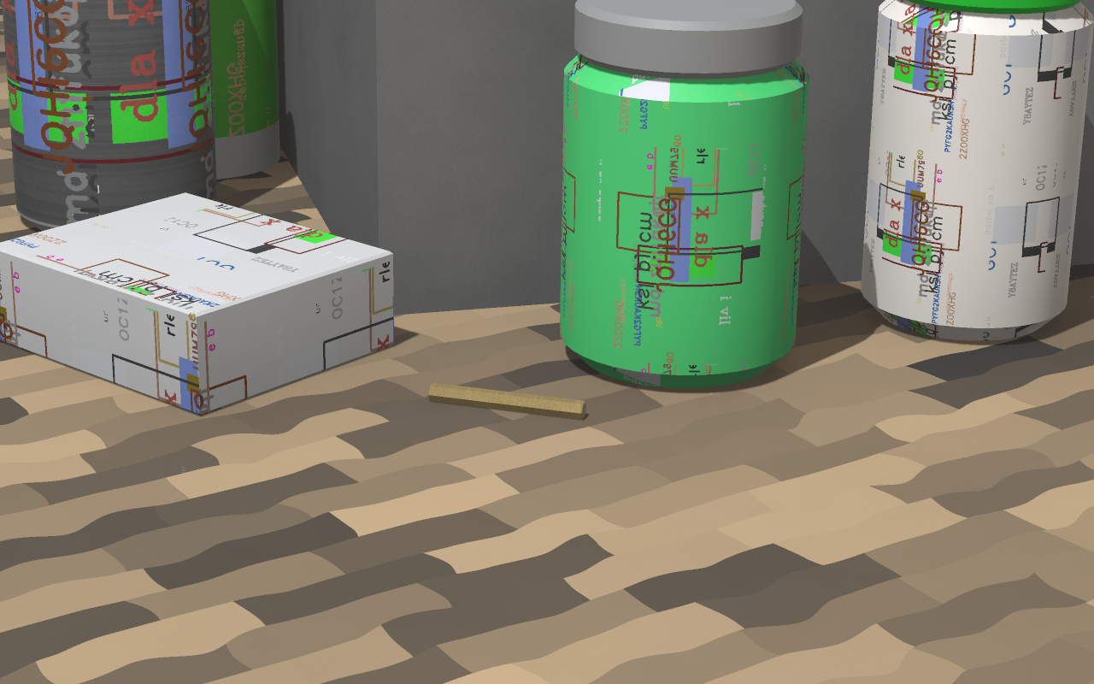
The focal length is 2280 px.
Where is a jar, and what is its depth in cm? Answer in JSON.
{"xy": [683, 188], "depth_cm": 59.2}
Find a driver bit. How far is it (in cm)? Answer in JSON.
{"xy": [507, 401], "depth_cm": 59.8}
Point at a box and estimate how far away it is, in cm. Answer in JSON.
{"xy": [195, 300], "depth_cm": 59.3}
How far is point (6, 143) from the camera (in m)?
0.846
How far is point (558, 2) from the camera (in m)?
0.651
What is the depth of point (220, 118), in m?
0.797
